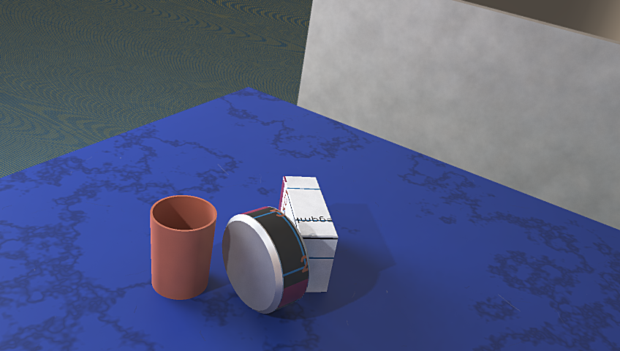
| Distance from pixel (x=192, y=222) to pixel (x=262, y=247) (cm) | 8.9cm |
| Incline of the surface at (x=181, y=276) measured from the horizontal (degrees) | 88° |
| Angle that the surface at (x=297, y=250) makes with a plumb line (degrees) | 41° |
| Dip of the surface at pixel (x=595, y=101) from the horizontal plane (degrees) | 90° |
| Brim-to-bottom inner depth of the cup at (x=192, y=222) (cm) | 6.5cm |
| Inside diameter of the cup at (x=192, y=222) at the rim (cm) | 5.0cm |
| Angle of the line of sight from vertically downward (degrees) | 61° |
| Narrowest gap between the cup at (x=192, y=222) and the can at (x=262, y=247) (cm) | 0.8cm |
